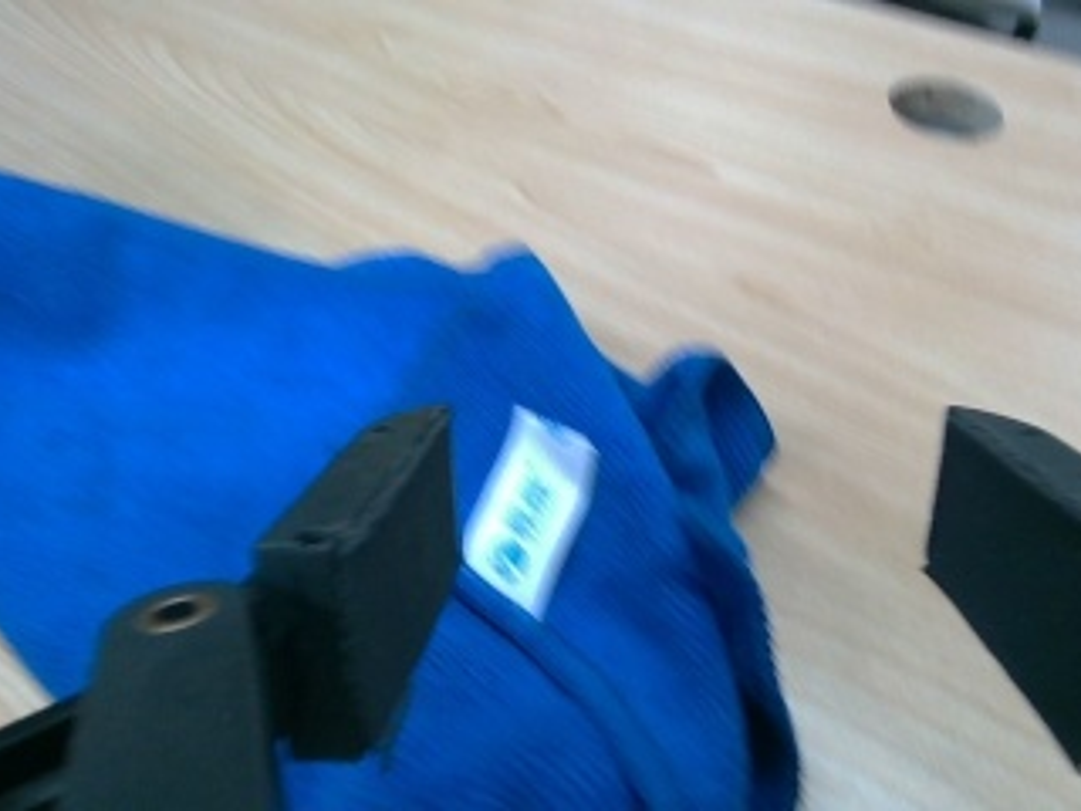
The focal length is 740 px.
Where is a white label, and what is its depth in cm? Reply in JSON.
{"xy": [525, 522], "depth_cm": 17.4}
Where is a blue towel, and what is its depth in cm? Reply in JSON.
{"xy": [157, 363], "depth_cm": 20.8}
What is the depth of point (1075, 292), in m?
0.248
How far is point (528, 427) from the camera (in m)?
0.188
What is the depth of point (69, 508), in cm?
18.0
